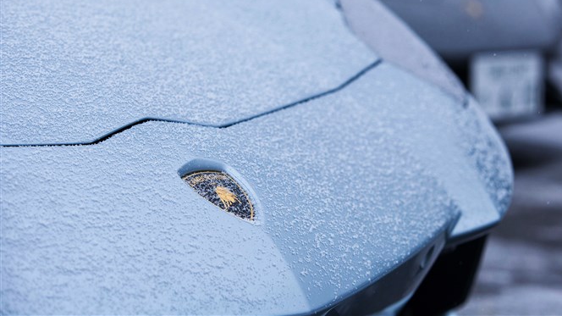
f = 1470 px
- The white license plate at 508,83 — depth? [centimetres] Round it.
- 338 centimetres
